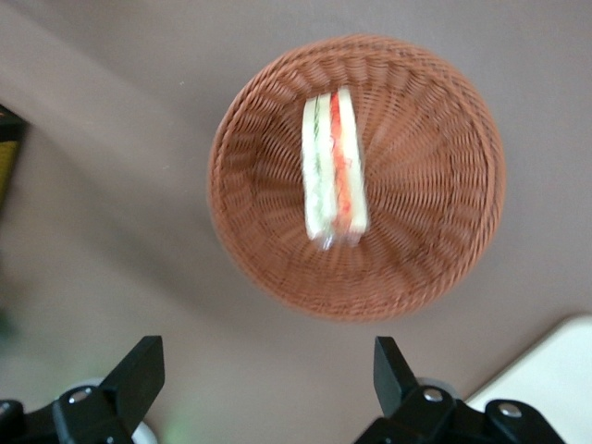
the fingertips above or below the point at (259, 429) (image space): above
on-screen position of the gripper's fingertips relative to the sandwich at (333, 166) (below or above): below
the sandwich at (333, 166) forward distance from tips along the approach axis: 167mm
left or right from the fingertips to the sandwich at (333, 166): right
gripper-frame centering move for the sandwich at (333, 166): right 44mm; up 78mm
